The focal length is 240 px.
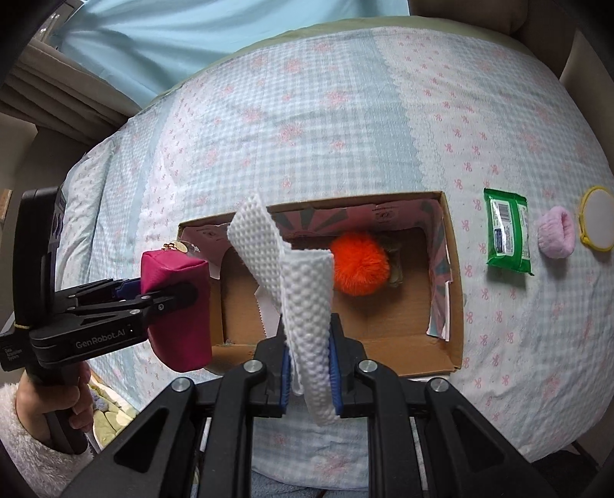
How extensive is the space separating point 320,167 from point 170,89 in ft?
2.328

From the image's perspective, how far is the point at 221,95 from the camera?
444mm

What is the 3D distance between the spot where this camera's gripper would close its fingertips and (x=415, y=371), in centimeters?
12.2

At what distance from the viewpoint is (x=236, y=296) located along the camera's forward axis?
13.50 inches

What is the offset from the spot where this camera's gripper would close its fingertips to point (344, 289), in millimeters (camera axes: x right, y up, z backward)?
(39, 7, -122)

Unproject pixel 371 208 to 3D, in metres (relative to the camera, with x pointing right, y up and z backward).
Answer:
(0.064, 0.054, -0.225)

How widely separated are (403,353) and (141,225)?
1.944 feet

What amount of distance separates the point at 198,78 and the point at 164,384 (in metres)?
0.826

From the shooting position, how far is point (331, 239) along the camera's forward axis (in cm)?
31.0

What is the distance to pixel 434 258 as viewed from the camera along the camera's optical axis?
240 millimetres

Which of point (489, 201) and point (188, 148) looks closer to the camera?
point (489, 201)

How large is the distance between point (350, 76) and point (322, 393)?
19.34 inches

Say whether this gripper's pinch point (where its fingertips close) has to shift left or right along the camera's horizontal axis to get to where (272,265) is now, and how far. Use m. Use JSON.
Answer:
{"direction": "left", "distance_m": 0.018}

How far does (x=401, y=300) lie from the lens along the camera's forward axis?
0.906ft

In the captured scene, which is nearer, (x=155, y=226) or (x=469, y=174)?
(x=469, y=174)

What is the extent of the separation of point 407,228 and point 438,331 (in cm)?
13.4

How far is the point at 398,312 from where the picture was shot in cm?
27.5

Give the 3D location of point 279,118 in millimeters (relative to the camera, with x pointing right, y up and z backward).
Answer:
(-52, 266, -374)

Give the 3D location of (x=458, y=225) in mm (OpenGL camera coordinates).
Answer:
(203, 50, -269)

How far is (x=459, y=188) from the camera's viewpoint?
0.271 meters

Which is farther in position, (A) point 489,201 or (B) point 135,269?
(B) point 135,269

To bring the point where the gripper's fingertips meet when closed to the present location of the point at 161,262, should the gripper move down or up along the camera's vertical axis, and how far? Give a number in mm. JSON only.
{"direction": "up", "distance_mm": 36}

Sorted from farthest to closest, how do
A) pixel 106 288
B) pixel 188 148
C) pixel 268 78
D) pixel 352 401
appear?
pixel 188 148
pixel 268 78
pixel 106 288
pixel 352 401

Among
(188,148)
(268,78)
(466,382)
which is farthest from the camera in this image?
(188,148)

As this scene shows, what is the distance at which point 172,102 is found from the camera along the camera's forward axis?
0.521 m

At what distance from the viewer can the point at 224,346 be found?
1.000 feet

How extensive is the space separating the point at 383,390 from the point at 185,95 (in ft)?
2.622
